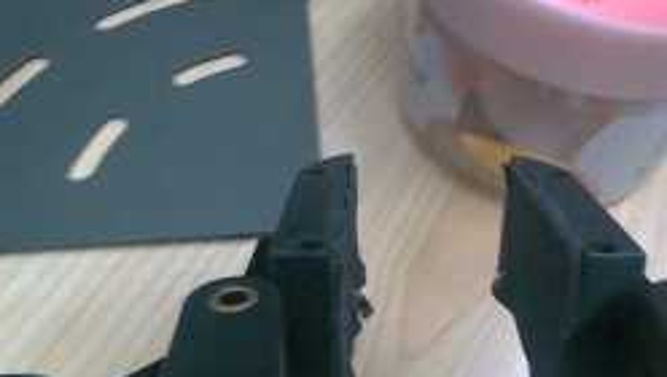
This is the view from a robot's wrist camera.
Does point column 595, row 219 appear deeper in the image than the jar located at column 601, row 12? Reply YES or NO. NO
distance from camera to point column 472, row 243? 7 inches
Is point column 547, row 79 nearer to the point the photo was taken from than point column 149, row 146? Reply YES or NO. YES
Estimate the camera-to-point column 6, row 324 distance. 6 inches
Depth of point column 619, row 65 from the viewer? 5 inches
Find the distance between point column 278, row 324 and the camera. 3 inches
